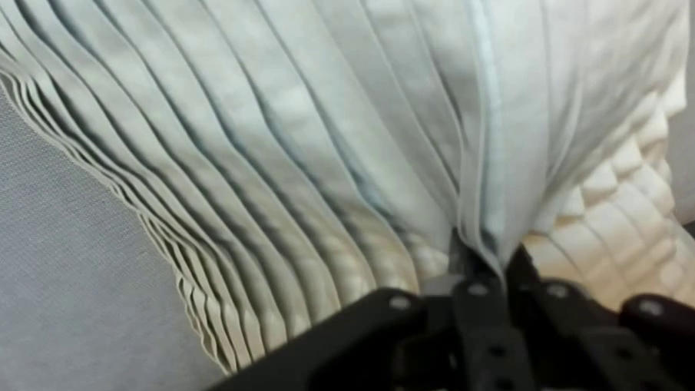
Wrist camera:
From the viewpoint of this photo, the point at (x=456, y=309) is 4.7 inches away.
Measured in 3D, the distance from the point at (x=456, y=309) to the point at (x=131, y=356) is 14.8 inches.
The range from the camera to the point at (x=555, y=248) is 6.5 inches.
In this image, the depth of the point at (x=74, y=272) is roughly 15.2 inches.
Taking depth into account, the point at (x=467, y=329) and the point at (x=555, y=248) are 2.9 inches apart.
